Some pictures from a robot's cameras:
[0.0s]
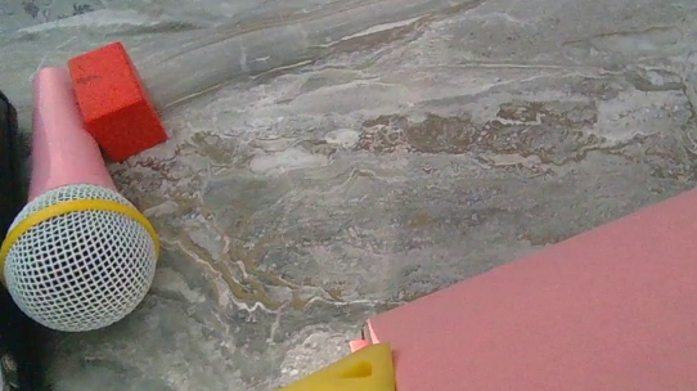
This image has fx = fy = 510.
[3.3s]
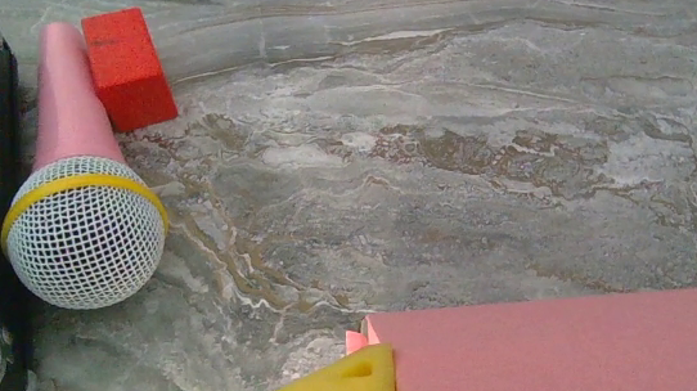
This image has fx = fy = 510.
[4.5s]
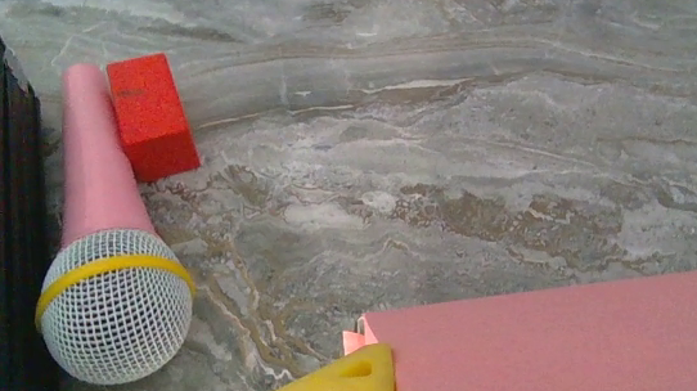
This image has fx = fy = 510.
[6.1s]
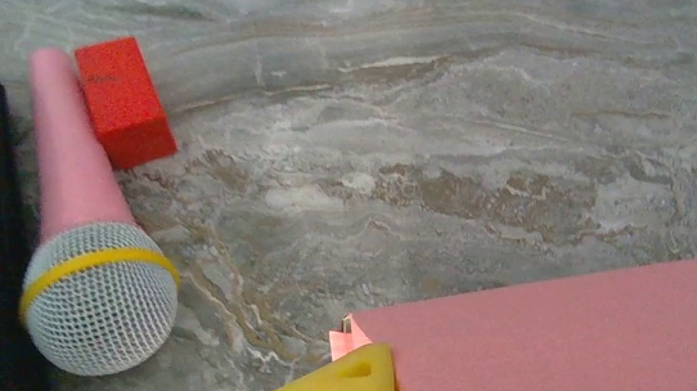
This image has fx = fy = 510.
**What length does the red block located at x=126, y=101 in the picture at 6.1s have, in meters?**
0.066

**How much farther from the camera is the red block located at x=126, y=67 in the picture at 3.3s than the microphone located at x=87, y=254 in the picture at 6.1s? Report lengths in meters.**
0.065

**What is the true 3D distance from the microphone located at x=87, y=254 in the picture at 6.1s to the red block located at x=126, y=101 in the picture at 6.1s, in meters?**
0.092

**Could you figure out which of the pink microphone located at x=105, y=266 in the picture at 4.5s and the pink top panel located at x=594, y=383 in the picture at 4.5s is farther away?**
pink microphone

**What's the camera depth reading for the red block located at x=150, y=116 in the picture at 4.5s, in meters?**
0.240

